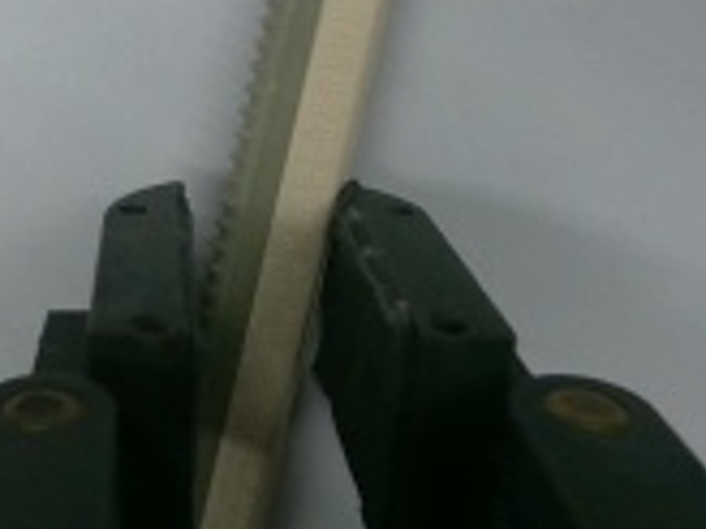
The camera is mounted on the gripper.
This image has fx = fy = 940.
So how far away from us is the spot at (191, 217) in this picture, in cm?

9.4 cm

Is it the case that the spot at (385, 286) is closer to the camera than the spot at (45, 122)? (Y/N)

Y

Could you tell me how far apart the spot at (191, 217) and the spot at (385, 286) really are, in cm?

2.5 cm

How far off is the spot at (669, 113) from whoever took this picture, in cm?

11.3 cm

Is the spot at (501, 427) or the spot at (406, 49) the nearer one?

the spot at (501, 427)

